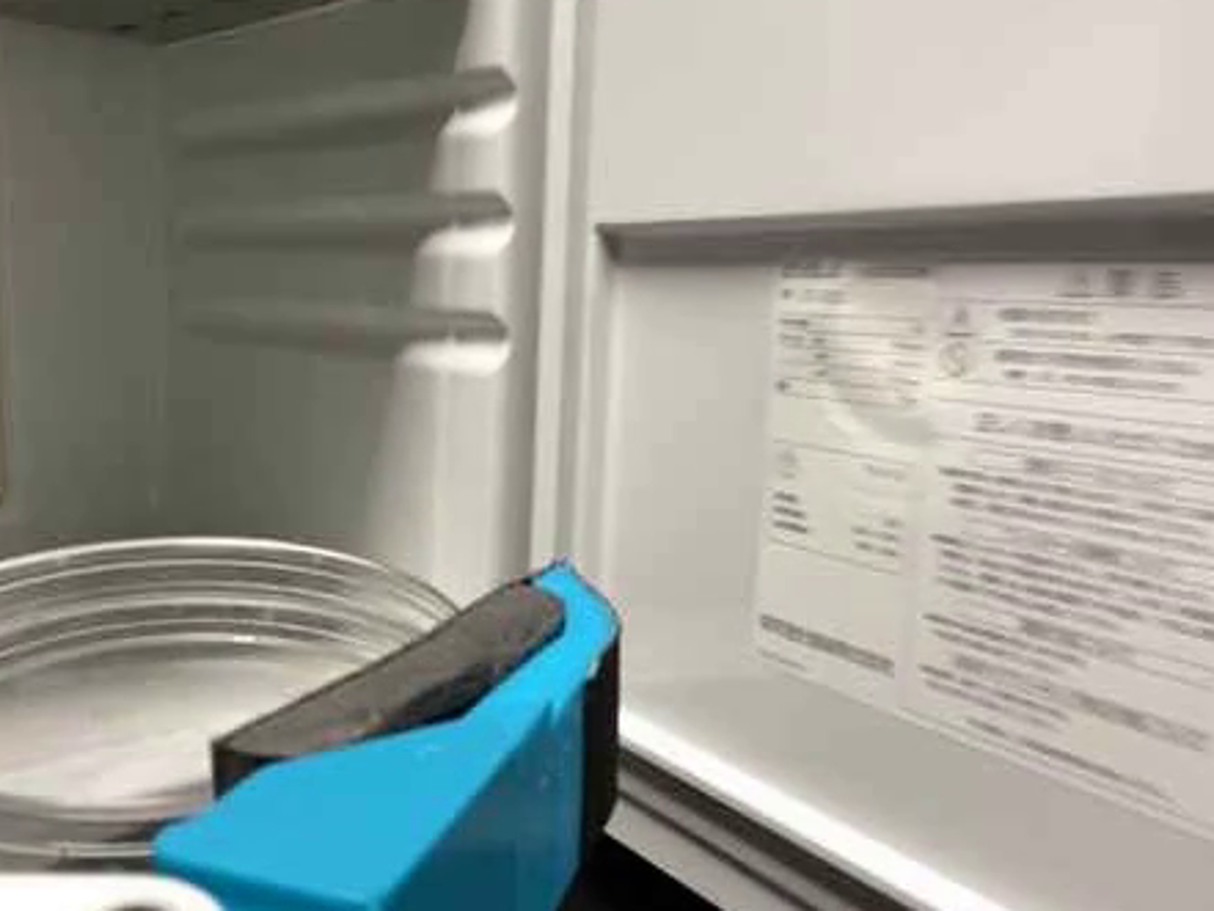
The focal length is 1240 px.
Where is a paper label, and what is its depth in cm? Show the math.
Location: (1052, 480)
Endpoints: (1038, 766), (1070, 269)
Size in pixels = √((1070 − 1038)² + (766 − 269)²) = 498 px
Actual size ≈ 12.3 cm
Depth = focal length × actual size / size in pixels = 1240 × 12.3 / 498 = 30.6 cm
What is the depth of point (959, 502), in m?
0.33
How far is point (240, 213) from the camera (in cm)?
64.3
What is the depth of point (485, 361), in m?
0.51
